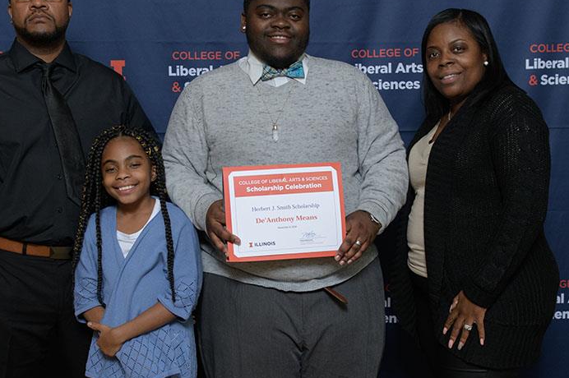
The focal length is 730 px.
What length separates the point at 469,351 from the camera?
1928mm

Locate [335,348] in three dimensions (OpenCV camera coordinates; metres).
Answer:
(0.14, 0.44, 2.00)

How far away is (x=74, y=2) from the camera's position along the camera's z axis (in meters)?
2.74

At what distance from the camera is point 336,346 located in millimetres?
1997

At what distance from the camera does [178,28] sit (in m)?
2.75

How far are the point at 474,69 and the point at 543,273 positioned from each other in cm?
58

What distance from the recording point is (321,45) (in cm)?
276

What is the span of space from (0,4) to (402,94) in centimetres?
154

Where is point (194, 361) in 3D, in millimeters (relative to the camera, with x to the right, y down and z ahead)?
(-259, 497, 2087)

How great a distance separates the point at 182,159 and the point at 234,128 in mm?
189

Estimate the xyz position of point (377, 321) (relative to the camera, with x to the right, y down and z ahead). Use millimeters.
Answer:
(263, 375, 2059)

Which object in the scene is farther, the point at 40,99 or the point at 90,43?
the point at 90,43

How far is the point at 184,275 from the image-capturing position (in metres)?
2.01

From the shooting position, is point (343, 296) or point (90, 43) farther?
point (90, 43)

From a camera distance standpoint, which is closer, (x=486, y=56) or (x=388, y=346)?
(x=486, y=56)

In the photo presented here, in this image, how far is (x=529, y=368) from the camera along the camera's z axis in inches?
111

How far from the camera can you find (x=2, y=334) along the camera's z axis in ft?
7.30

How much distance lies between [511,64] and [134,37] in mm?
1405

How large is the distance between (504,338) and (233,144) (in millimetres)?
878

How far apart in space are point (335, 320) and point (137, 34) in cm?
140

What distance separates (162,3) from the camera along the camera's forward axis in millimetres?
2744
